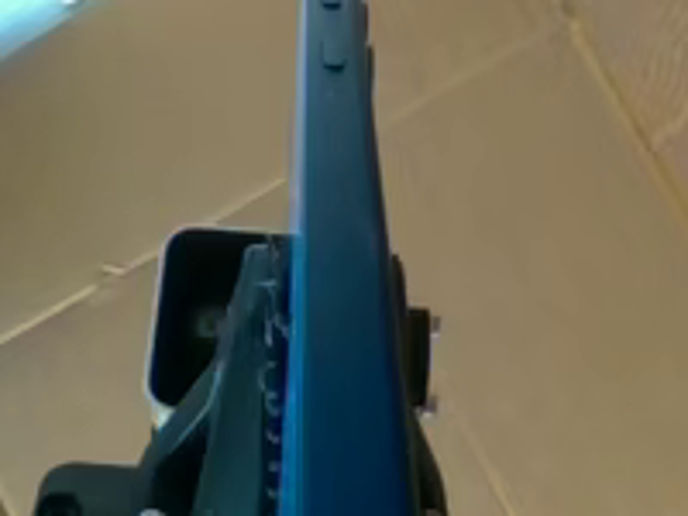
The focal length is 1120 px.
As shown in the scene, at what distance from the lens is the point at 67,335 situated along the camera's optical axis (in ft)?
2.736

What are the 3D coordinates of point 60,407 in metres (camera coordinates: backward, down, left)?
(-0.829, 0.114, 0.216)

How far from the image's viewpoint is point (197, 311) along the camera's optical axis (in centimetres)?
22.3

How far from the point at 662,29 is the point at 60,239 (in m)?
0.452

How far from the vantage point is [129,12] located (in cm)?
86.9

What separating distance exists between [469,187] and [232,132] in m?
0.183

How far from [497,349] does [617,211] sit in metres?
0.134

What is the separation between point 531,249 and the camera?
0.846m

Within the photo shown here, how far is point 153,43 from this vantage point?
866 mm

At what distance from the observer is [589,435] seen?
833mm

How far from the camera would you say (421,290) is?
33.37 inches

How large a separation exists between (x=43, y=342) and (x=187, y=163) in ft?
0.575

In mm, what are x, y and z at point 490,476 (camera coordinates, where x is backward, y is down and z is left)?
(-835, 163, -107)

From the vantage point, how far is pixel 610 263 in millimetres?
841

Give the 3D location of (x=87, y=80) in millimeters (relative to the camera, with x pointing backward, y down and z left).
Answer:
(-862, -137, 200)

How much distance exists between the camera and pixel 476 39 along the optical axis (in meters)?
0.862
